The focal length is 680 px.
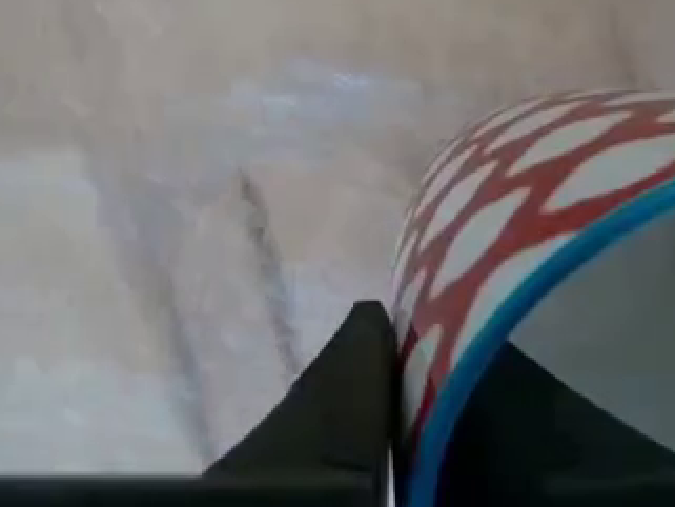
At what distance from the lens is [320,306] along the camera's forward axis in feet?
0.650

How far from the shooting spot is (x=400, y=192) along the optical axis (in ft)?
0.622

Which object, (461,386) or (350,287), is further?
(350,287)

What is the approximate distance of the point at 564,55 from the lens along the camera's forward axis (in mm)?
180

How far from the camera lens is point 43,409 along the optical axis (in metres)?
0.208

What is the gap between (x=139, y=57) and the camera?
184 mm

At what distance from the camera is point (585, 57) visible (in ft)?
0.589

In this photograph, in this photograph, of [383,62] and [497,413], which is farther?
[383,62]

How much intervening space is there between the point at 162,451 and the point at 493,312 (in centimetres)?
16.8

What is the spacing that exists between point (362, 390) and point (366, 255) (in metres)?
0.122

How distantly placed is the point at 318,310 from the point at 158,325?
47mm

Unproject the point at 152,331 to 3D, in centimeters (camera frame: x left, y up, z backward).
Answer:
(5.4, -2.2, -20.1)

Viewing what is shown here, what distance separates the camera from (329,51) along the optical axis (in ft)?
0.596

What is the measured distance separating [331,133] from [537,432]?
0.134 m

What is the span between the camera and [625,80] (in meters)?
0.180

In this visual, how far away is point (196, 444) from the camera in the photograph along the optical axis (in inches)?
8.24

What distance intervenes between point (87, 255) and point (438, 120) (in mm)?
106

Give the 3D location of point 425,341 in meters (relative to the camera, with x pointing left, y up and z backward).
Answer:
(-0.010, -0.010, -0.077)

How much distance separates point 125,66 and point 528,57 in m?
0.110

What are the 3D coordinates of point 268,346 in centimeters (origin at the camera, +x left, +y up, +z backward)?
(2.0, -2.7, -20.1)

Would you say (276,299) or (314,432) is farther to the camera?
(276,299)
